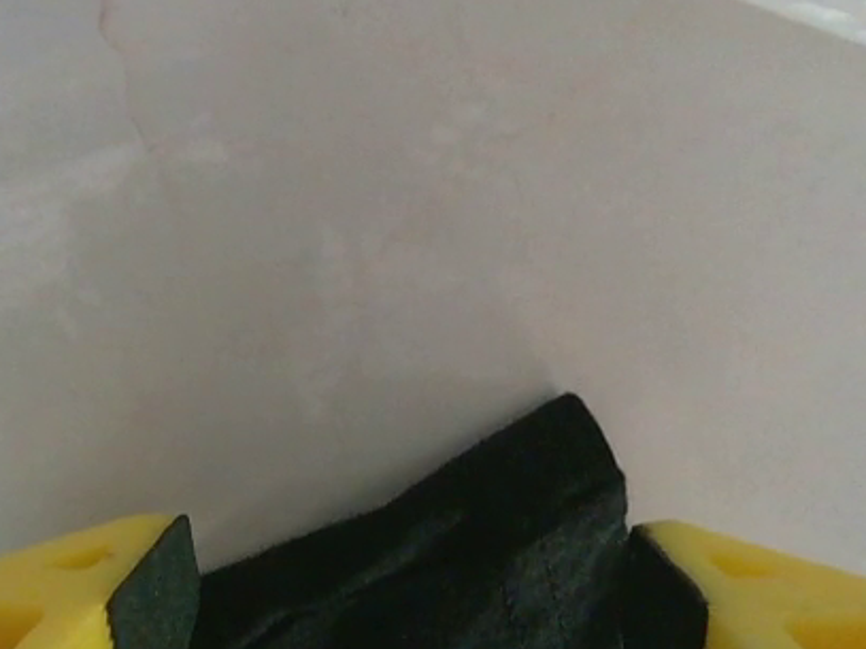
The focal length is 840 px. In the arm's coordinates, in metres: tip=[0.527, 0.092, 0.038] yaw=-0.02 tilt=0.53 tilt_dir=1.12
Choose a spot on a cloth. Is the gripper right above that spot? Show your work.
Cloth: pixel (426, 579)
Where the gripper would land: (385, 523)
Offset right in the image ≈ 0.005 m
Offset up in the image ≈ -0.008 m
Image right, in the arm's axes = (cos(yaw), sin(yaw)) = (cos(-0.02), sin(-0.02)) = (1.000, -0.020)
Image up, in the arm's axes = (-sin(yaw), cos(yaw)) = (0.020, 1.000)
Move = offset right * image right + offset up * image up = 0.005 * (1.000, -0.020) + (-0.008) * (0.020, 1.000) = (0.005, -0.008) m
Target = tip + move = (0.527, 0.092) + (0.005, -0.008) = (0.532, 0.084) m
Length of the move = sqrt(0.005^2 + (-0.008)^2) = 0.009 m
Lined up (within 0.02 m)? 0.009 < 0.02, so yes
